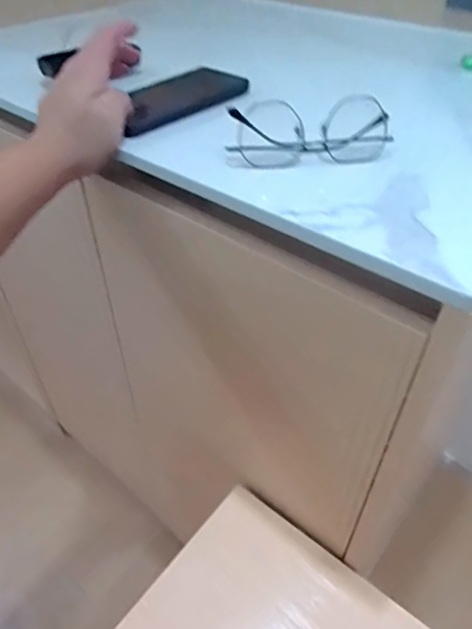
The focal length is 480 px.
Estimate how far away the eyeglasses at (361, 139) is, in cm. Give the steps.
Edge pixels: (225, 146), (392, 136)
True span ≈ 13.7 cm
Span in the image = sqrt((392 - 225)^2 + (146 - 136)^2) = 167 px
Depth = focal length * true span / span in the image = 480 * 13.7 / 167 = 39.4 cm
